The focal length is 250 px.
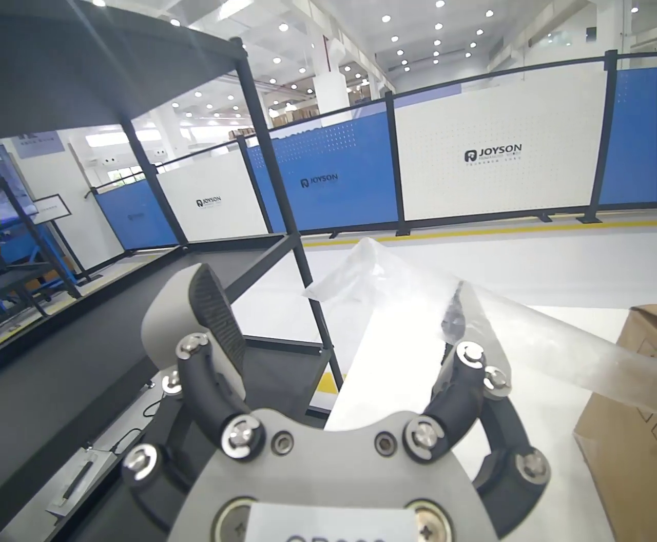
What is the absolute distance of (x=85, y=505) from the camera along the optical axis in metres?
0.424

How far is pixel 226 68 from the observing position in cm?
40.7

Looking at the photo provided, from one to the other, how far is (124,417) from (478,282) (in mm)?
2001

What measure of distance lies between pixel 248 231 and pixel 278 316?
1.586 meters

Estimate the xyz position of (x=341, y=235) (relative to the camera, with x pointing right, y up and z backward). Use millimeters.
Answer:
(71, 388, -2684)

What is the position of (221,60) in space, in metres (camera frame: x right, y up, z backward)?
(-0.184, 0.341, -0.375)

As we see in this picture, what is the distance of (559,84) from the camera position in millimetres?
1491

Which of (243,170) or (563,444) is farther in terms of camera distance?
(243,170)

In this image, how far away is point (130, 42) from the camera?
257 mm

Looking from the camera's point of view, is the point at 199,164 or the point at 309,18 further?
the point at 309,18

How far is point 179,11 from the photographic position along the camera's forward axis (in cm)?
328.6

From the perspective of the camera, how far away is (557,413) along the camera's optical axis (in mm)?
249

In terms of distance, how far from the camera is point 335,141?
84.13 inches

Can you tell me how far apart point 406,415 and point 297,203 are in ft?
8.641

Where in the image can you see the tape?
(394, 288)

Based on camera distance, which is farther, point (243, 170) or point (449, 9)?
point (449, 9)

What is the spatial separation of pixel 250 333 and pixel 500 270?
1.628 metres

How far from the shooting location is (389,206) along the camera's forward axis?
90.05 inches
